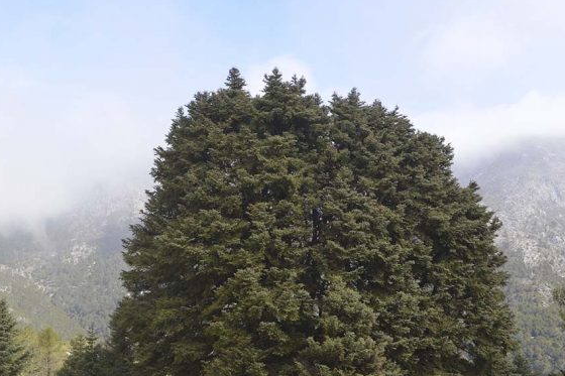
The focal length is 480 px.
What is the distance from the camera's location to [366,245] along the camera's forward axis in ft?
57.4

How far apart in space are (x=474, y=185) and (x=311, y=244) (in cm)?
787

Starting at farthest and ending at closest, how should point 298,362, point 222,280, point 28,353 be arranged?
point 28,353, point 222,280, point 298,362

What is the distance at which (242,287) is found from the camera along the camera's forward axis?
16449 millimetres

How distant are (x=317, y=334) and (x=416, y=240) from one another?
5622 mm

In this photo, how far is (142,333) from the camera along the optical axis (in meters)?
19.1

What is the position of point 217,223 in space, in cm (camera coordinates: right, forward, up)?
(-235, 1750, -129)

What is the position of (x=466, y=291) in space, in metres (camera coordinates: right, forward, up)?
(7.24, 18.68, -4.09)

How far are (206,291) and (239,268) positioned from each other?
204cm

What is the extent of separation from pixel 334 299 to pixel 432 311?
4191mm

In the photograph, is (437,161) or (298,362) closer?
(298,362)

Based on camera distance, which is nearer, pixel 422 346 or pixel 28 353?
pixel 422 346

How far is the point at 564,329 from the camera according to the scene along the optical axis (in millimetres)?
27612

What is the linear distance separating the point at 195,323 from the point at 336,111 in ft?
34.3

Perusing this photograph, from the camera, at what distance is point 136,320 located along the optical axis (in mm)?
19690

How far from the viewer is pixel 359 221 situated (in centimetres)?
1793

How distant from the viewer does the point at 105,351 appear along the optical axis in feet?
76.9

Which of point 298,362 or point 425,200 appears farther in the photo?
point 425,200

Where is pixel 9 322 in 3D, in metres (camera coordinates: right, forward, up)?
(-17.05, 30.11, -8.40)

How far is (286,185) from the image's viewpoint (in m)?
18.6

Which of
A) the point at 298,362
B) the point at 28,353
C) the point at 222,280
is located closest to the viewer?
the point at 298,362

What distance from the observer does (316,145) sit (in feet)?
67.3

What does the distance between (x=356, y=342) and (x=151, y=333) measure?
858cm
